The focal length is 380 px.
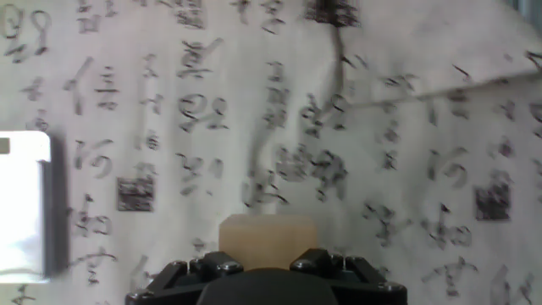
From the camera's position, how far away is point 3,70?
0.873 feet

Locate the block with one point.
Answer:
[267, 240]
